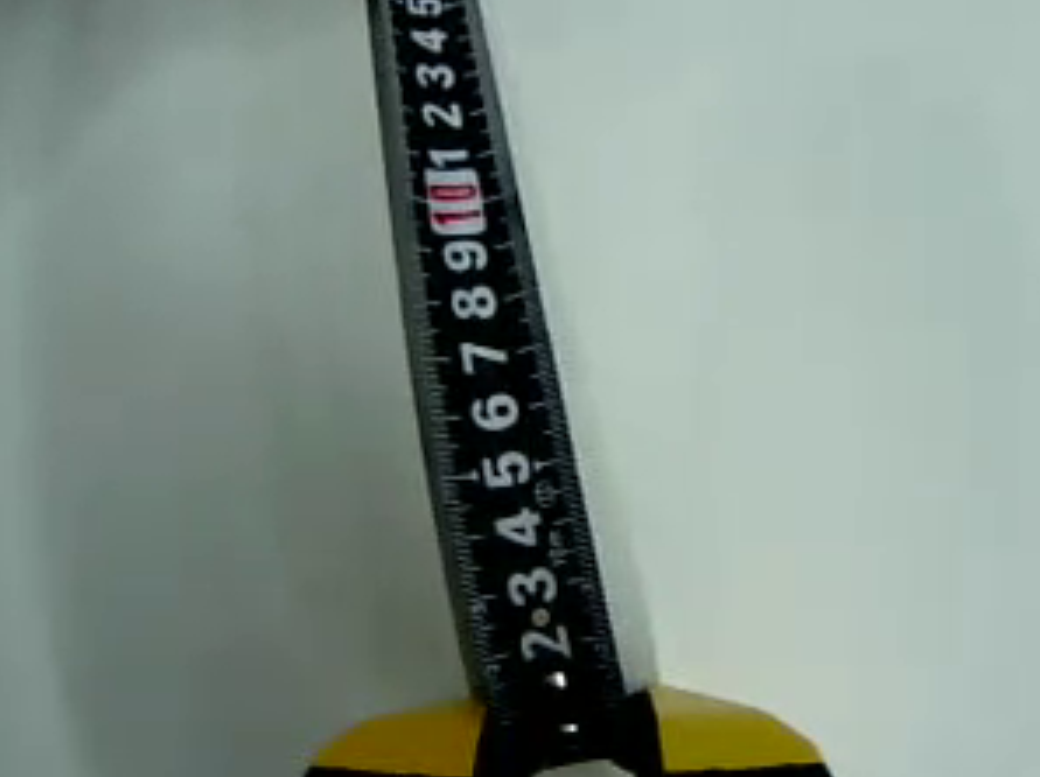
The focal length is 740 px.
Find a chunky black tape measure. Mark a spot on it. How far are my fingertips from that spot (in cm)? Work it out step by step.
Where the fingertips would meet: at (562, 689), depth ≈ 12.5 cm
Chunky black tape measure: at (488, 390), depth ≈ 11.6 cm
Forward = object depth - fingertip depth = 11.6 - 12.5 = -0.9 cm
Right of the fingertips ≈ -1.2 cm
Down from the fingertips ≈ -5.5 cm
Distance = √(forward² + right² + down²) = √((-0.9)² + (-1.2)² + (-5.5)²) = 5.7 cm
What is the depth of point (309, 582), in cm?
13.0
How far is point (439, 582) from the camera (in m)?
0.13
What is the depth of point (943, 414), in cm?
13.7
